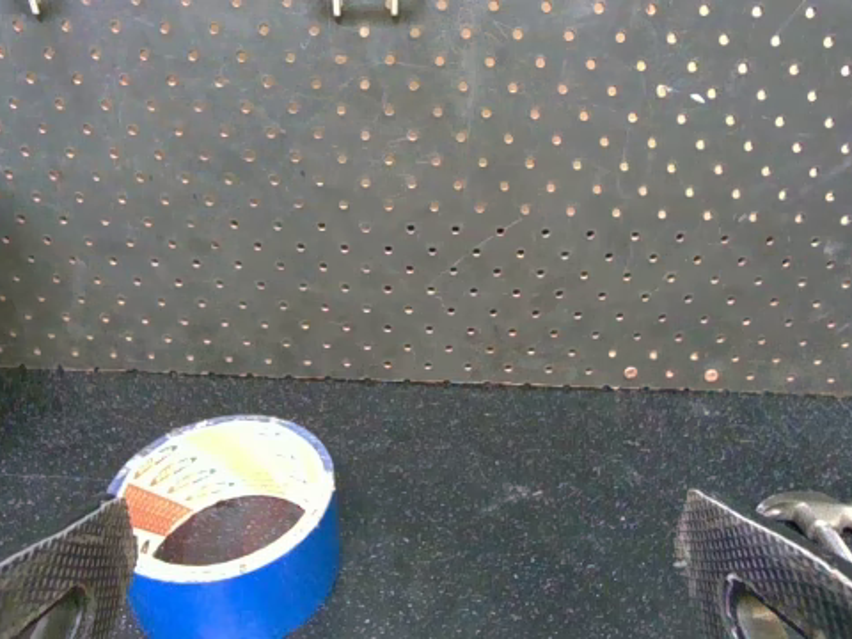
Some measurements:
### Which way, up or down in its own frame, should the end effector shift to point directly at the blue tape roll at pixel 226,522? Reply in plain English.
In the tool frame, pointing straight at the blue tape roll at pixel 226,522 requires the gripper to move down.

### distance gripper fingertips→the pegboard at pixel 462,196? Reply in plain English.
Measured at the fingertips, my distance to the pegboard at pixel 462,196 is 25.1 cm.

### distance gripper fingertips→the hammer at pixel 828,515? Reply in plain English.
Measured at the fingertips, my distance to the hammer at pixel 828,515 is 28.0 cm.

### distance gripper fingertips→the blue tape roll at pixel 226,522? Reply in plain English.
Measured at the fingertips, my distance to the blue tape roll at pixel 226,522 is 21.5 cm.

